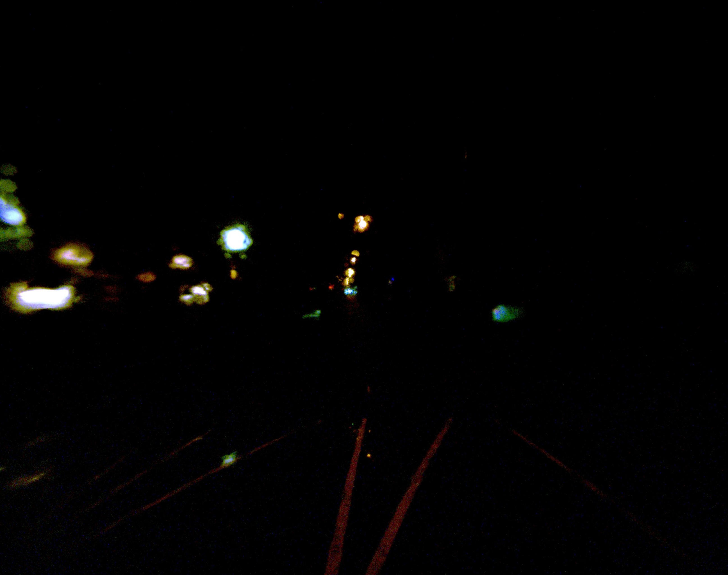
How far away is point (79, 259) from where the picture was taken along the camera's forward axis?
7.33 meters

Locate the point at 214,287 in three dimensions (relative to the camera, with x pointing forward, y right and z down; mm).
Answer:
(10077, -5942, -108)

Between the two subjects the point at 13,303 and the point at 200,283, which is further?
the point at 200,283

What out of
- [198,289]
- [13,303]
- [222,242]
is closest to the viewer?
[13,303]

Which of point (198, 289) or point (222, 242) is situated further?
point (222, 242)

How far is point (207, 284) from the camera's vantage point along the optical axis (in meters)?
9.71

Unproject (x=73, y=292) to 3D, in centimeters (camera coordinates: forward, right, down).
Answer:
(730, -834, 6)

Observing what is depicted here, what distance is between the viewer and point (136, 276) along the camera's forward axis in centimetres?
864

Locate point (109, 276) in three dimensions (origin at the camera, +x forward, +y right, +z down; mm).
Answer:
(8167, -8190, -429)

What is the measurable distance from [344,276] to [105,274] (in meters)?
50.0

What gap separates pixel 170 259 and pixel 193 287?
1.19 meters

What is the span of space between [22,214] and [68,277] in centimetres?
180

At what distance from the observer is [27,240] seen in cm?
671

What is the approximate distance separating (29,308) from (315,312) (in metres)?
9.03

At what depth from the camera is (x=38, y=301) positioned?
6.78 m

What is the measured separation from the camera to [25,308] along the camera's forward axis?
6632 millimetres

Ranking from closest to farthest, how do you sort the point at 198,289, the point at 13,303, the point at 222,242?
1. the point at 13,303
2. the point at 198,289
3. the point at 222,242

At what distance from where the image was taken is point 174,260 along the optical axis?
888 centimetres

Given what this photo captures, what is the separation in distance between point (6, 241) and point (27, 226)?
0.56 meters

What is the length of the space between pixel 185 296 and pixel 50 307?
325 centimetres

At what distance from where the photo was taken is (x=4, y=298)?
6.56 metres

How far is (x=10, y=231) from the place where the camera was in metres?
6.55
